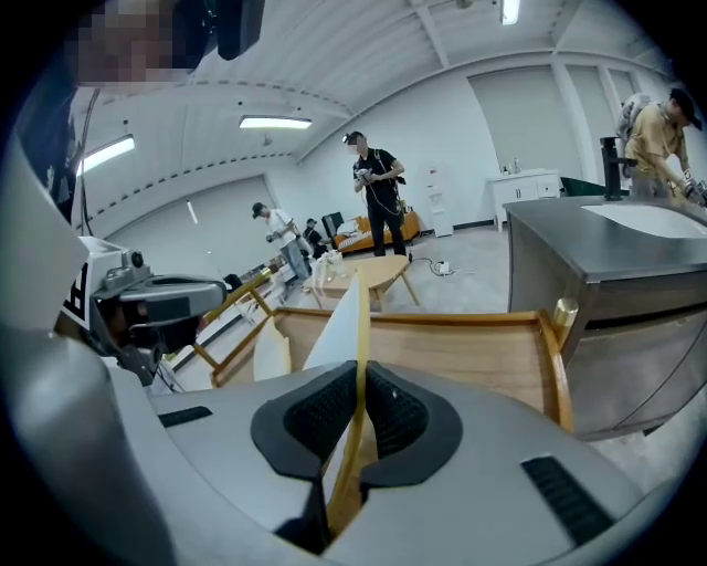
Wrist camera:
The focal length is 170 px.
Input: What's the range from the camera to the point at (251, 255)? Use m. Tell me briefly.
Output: About 3.05 meters.
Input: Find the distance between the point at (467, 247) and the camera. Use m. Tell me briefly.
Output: About 1.95 meters.
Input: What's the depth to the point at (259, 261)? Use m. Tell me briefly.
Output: 3.17 meters from the camera.
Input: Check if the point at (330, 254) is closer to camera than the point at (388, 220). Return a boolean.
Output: True
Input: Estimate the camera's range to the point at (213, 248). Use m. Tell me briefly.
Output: Approximately 2.51 meters.
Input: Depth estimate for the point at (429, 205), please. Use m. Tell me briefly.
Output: Somewhere near 2.73 meters.
